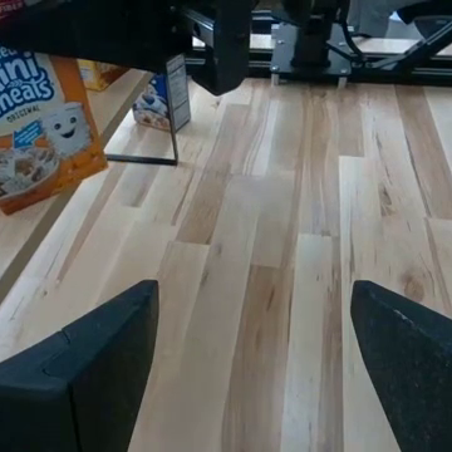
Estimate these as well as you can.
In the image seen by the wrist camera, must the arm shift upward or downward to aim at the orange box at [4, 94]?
up
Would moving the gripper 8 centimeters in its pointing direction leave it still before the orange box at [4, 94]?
Yes
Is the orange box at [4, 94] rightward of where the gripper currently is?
No
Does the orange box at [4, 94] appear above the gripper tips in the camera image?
Yes
